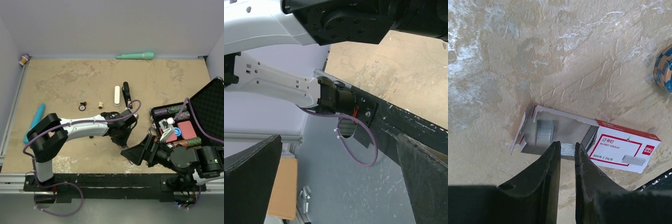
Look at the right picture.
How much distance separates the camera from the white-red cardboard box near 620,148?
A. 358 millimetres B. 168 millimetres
B. 168 millimetres
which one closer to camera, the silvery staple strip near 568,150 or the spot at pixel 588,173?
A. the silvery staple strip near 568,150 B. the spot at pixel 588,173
B. the spot at pixel 588,173
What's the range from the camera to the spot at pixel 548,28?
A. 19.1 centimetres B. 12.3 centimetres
B. 12.3 centimetres
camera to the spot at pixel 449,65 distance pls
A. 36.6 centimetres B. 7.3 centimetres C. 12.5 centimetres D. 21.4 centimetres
C. 12.5 centimetres
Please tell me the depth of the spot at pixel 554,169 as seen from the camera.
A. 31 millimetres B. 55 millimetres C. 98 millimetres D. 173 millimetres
C. 98 millimetres
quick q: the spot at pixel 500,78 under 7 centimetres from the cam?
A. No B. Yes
A. No
